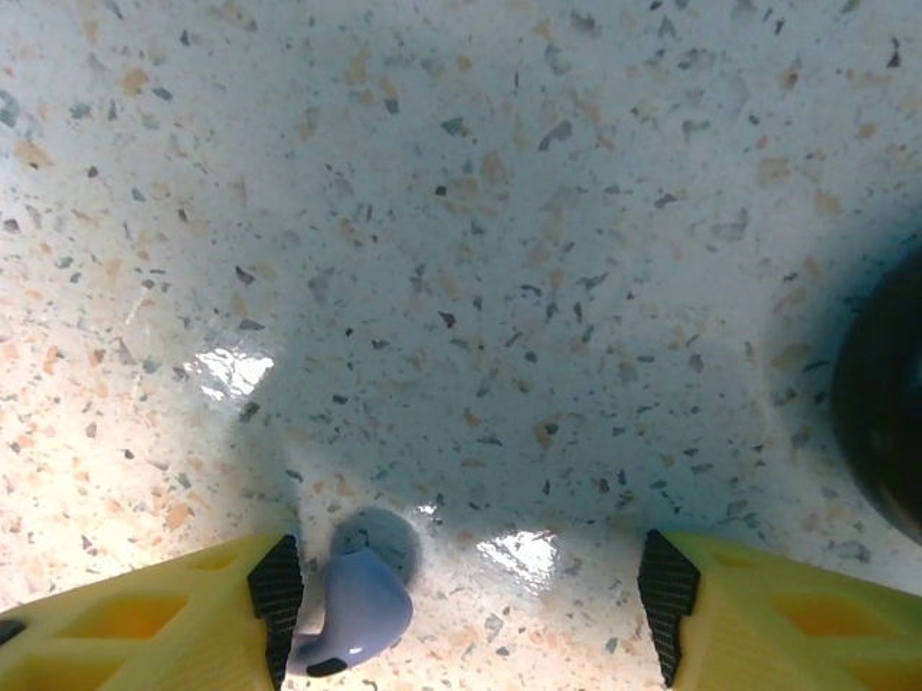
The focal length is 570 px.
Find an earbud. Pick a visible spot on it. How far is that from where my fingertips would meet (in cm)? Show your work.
Where the fingertips would meet: pixel (471, 560), depth ≈ 9.3 cm
Earbud: pixel (369, 605), depth ≈ 8.8 cm
Forward = object depth - fingertip depth = 8.8 - 9.3 = -0.5 cm
Right of the fingertips ≈ -1.6 cm
Down from the fingertips ≈ 0.5 cm
Distance = √(forward² + right² + down²) = √((-0.5)² + (-1.6)² + 0.5²) = 1.7 cm
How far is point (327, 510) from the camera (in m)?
0.093
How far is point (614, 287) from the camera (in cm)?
8.0
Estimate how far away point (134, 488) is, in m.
0.095
